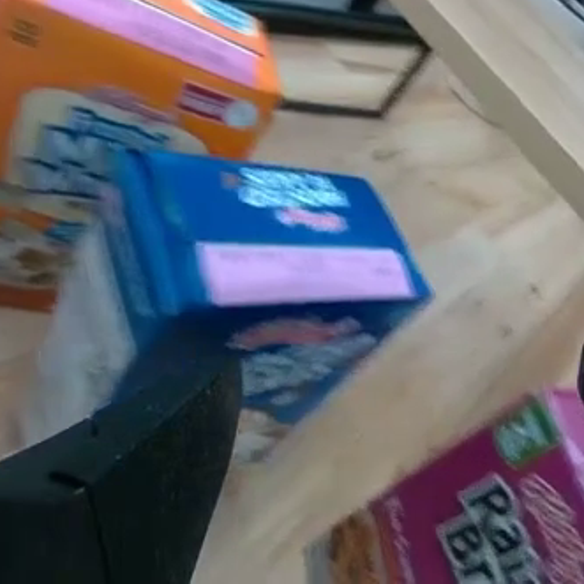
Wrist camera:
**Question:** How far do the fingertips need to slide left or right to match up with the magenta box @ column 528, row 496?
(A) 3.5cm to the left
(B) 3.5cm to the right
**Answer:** B

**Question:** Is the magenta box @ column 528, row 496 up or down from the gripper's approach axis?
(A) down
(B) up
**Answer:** A

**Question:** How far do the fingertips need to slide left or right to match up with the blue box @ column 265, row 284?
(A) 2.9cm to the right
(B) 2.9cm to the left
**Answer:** B

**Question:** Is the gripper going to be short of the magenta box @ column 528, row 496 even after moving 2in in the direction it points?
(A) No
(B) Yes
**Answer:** A

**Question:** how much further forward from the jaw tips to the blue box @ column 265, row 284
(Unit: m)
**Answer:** 0.017m

